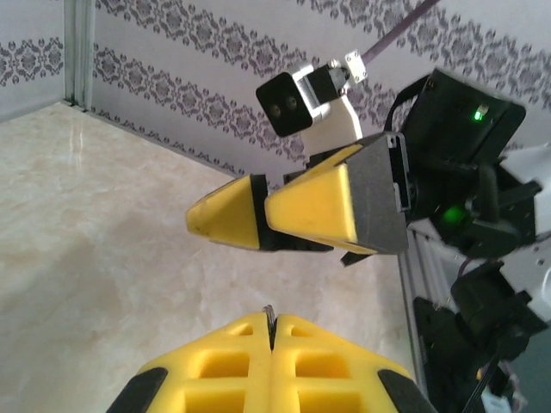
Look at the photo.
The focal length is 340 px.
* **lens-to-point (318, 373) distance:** 7.4 centimeters.
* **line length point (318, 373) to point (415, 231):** 71.0 centimeters.
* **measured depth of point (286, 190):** 15.0 centimeters.
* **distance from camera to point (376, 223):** 15.5 centimeters.
